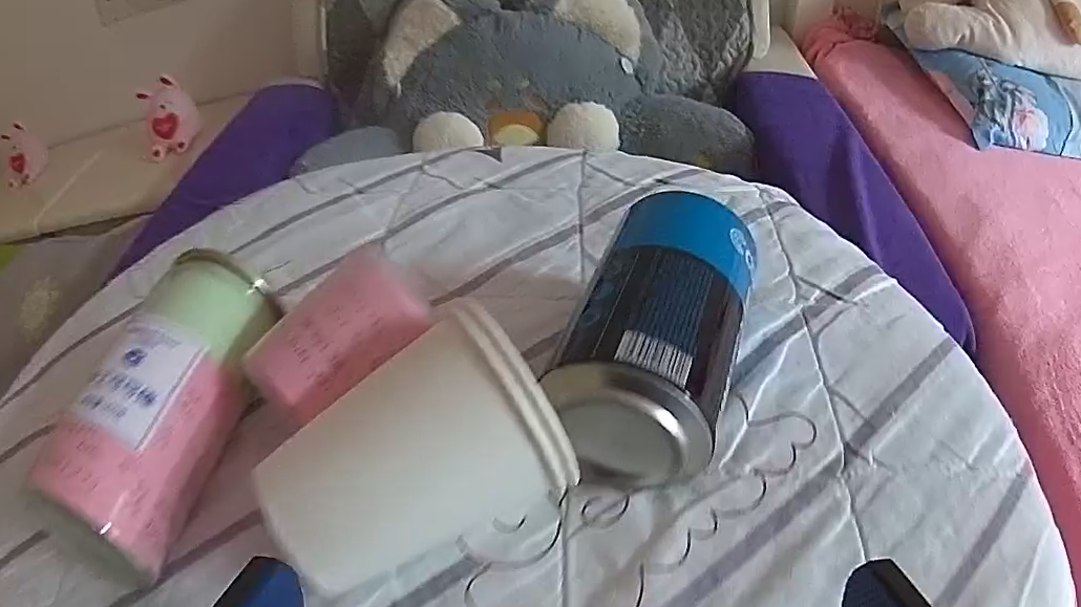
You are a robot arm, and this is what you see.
Looking at the picture, what's the actual width of the white paper cup at <449, 438> in mm?

59 millimeters

Between the white paper cup at <449, 438> and the grey plush at <502, 59>, what's the distance in mm?

738 millimeters

In terms of depth, which comes first from the camera: the grey plush at <502, 59> or the pink cup at <361, 315>?

the pink cup

